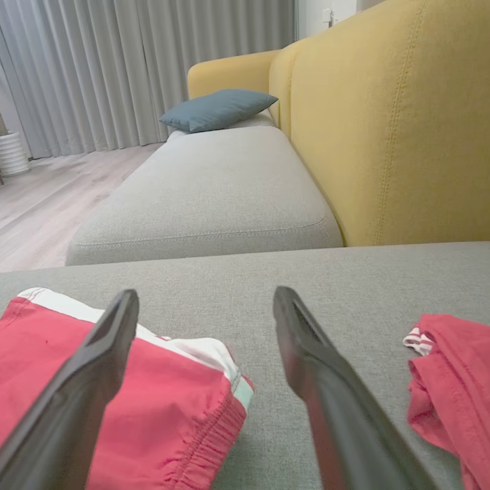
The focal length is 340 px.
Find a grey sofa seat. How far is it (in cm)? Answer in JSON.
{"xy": [220, 198], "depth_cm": 69.1}
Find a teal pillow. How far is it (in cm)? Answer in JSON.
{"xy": [208, 113], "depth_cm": 157.4}
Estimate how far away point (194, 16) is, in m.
3.09
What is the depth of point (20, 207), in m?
2.20
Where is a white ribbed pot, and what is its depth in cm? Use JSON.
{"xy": [14, 164], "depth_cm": 316.0}
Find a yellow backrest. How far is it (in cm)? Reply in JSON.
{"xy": [447, 104], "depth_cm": 42.1}
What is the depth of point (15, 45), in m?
3.37
